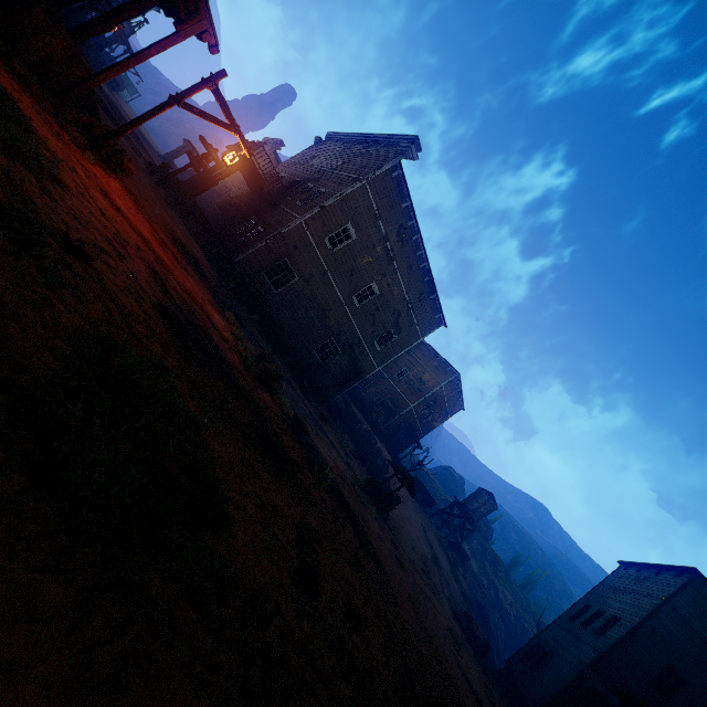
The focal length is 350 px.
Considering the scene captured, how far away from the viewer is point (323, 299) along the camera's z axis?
21000 millimetres

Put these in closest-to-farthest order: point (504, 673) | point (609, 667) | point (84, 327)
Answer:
point (84, 327), point (609, 667), point (504, 673)

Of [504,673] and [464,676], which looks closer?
[464,676]

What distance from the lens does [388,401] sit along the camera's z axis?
3572 cm

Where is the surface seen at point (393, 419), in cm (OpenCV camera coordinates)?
(417, 680, 3659)

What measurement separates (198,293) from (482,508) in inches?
1387

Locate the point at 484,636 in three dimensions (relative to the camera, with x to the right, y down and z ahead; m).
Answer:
(7.34, 15.89, 19.83)

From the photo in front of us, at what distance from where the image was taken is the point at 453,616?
20188mm

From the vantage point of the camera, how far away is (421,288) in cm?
2384

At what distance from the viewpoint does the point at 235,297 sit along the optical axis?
17203mm

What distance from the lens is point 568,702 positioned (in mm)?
14727

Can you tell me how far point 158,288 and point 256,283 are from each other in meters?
13.2

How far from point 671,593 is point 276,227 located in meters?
26.5

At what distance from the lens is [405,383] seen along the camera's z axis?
127ft

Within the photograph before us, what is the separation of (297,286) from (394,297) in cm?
674

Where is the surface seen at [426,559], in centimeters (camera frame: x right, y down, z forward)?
(480, 1345, 2308)

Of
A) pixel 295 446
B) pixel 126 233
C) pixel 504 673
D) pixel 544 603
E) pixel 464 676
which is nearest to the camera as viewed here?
pixel 126 233

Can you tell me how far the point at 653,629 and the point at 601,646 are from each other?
96.9 inches

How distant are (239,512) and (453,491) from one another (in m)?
69.9

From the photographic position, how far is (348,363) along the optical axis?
24312 millimetres

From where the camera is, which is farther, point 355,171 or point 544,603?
point 544,603

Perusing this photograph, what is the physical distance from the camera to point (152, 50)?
7.52m

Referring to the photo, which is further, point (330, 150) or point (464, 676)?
point (330, 150)
